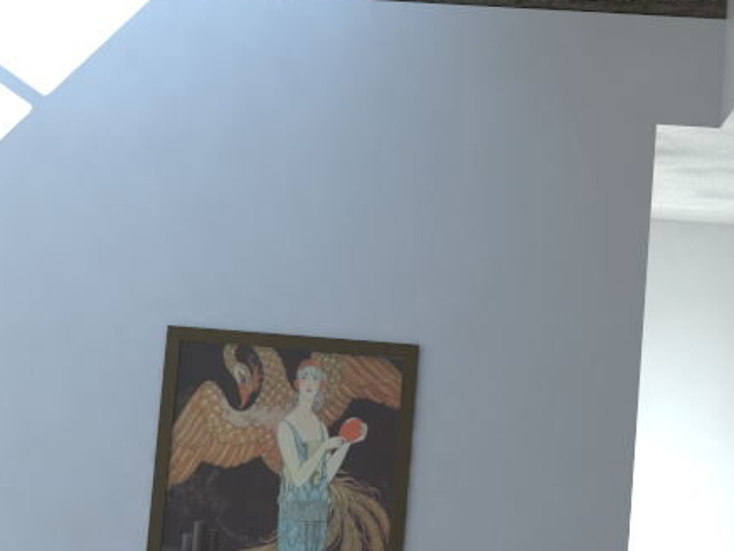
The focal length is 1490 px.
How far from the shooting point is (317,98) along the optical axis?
14.4ft

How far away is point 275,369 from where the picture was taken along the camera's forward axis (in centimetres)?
432

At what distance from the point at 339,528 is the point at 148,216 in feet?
3.50

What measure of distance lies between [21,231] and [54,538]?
0.91 m

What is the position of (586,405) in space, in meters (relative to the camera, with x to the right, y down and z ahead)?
(0.62, 0.37, 4.23)

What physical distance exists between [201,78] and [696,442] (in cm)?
690

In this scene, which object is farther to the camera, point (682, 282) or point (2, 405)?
point (682, 282)

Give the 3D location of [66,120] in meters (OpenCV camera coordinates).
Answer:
(-0.90, -0.46, 4.45)

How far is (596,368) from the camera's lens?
424 centimetres

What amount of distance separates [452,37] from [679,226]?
6.59 metres

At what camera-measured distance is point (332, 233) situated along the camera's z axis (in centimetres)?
435

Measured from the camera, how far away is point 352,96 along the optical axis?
4383 mm

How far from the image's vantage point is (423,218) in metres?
4.33

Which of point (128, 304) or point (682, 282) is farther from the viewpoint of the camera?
point (682, 282)

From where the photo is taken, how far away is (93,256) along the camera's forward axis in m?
4.40

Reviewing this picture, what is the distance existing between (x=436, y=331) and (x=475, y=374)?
0.17 meters

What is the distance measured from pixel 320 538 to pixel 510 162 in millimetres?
1209

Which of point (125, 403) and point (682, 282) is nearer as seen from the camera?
point (125, 403)

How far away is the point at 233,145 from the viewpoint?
4400 mm

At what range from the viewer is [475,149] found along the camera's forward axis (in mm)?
4332

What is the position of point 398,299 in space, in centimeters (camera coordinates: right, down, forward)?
(9, 7, 431)
